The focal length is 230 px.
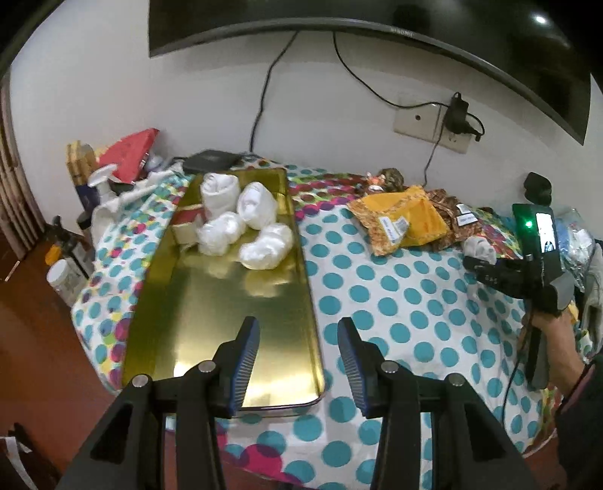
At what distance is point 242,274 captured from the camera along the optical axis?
0.26m

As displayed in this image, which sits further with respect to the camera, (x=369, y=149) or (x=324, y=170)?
(x=324, y=170)

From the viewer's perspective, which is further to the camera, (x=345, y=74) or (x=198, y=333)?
(x=345, y=74)

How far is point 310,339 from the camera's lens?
0.21 m

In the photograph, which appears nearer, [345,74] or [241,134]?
[345,74]

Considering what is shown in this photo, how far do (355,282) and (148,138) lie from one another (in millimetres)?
602

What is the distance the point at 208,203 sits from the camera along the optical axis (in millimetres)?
304

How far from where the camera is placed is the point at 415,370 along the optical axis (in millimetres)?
187

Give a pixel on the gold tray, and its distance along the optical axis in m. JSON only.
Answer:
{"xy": [225, 301], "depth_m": 0.235}

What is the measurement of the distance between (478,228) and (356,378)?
36.9cm

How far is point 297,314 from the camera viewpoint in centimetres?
22.7

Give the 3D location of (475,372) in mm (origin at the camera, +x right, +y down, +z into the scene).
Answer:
(196, 124, 175)

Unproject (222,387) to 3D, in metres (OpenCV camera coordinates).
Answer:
(-0.025, 0.043, 0.067)

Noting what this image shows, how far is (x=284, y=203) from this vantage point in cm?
35.4

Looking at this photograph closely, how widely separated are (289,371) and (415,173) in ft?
1.51

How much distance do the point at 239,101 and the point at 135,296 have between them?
439 mm

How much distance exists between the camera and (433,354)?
0.20 meters

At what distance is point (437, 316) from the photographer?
230mm
